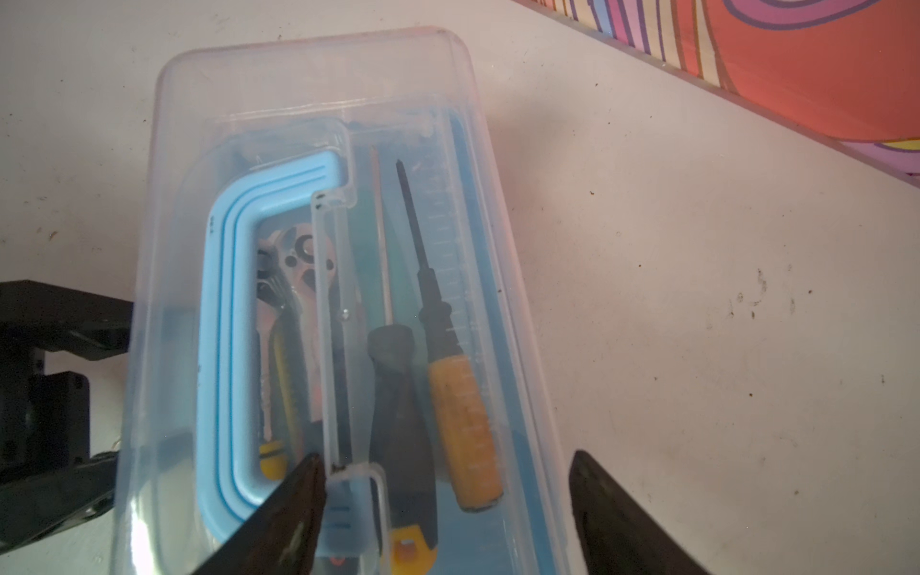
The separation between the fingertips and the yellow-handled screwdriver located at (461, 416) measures 0.040 meters.
